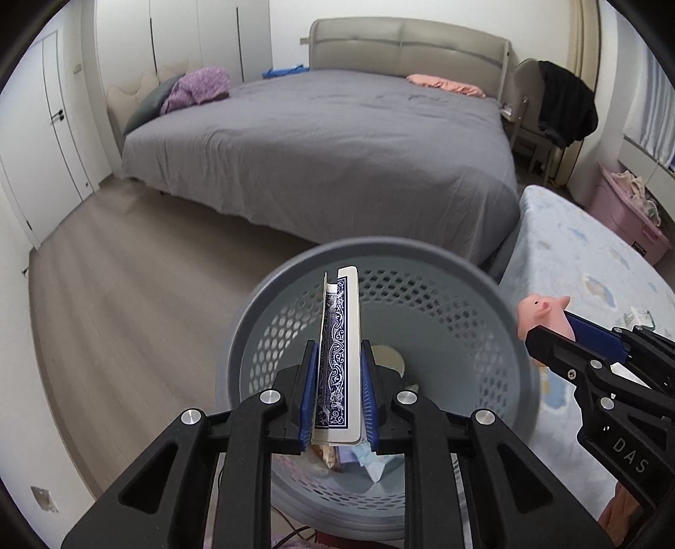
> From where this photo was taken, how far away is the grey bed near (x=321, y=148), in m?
0.46 meters.
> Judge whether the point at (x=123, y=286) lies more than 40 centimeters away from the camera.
Yes.
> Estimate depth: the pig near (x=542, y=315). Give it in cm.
11 centimeters.
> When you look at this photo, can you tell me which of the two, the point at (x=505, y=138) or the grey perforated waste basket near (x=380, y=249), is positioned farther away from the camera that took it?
The point at (x=505, y=138).
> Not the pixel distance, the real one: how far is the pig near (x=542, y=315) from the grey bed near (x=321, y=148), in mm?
475 millimeters.
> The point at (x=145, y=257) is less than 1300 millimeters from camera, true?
Yes.
